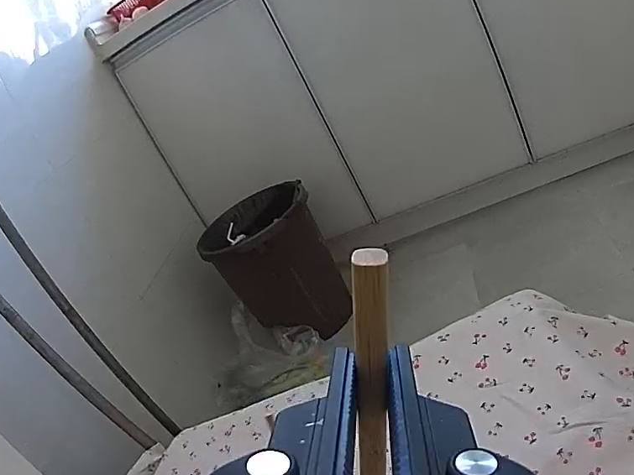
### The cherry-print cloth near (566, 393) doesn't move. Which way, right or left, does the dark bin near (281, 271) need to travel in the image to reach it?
right

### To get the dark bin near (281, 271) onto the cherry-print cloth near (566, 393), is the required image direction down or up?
down

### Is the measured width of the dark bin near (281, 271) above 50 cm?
no

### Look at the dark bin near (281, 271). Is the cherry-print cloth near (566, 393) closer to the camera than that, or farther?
closer

